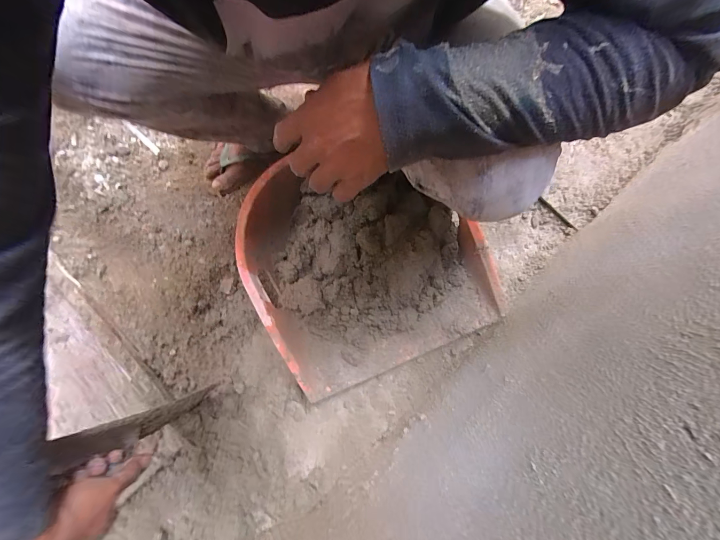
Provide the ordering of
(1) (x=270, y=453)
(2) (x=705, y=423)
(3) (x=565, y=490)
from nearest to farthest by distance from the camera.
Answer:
(2) (x=705, y=423), (3) (x=565, y=490), (1) (x=270, y=453)

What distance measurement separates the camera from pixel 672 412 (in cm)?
17.8

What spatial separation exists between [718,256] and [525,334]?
0.218 m

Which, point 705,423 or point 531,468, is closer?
point 705,423

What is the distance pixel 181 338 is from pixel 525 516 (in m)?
0.641

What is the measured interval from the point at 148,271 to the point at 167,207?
150 millimetres

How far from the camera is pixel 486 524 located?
0.219 meters

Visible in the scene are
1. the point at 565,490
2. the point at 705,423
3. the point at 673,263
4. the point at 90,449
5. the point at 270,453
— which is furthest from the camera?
the point at 270,453

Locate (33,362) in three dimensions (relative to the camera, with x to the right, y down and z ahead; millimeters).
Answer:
(-264, 75, 260)

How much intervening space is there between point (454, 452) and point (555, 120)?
1.041 ft

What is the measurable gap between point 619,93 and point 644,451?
241 millimetres

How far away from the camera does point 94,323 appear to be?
598 millimetres

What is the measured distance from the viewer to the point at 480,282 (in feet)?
1.891

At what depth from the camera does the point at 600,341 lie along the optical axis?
0.944 ft

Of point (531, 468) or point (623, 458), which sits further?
point (531, 468)

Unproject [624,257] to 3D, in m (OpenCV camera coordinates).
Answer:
(0.328, -0.016, 0.398)

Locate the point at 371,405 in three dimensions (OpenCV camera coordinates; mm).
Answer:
(21, 244, 576)

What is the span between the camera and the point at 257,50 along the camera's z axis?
0.267 meters

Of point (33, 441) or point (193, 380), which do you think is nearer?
point (33, 441)

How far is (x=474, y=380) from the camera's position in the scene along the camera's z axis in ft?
1.452

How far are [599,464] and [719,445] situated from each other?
0.058 meters

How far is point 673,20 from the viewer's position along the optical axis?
0.711ft

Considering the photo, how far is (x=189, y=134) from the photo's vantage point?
542 millimetres
